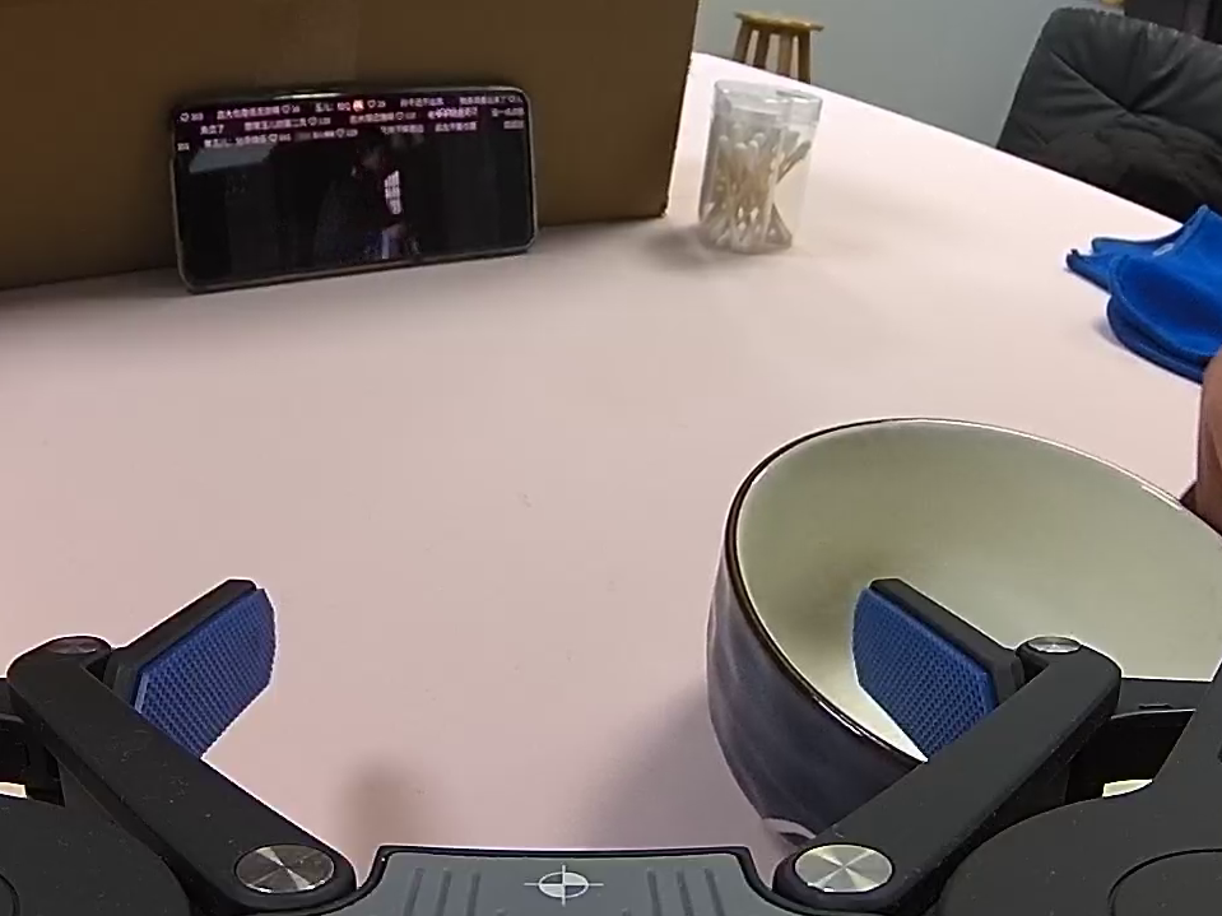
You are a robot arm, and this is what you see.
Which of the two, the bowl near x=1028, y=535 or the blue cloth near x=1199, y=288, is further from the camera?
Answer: The blue cloth.
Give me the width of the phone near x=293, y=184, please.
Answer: Around 8 cm.
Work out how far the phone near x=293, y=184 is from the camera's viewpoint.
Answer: Around 38 cm.
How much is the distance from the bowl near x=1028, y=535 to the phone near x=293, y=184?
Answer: Around 31 cm.
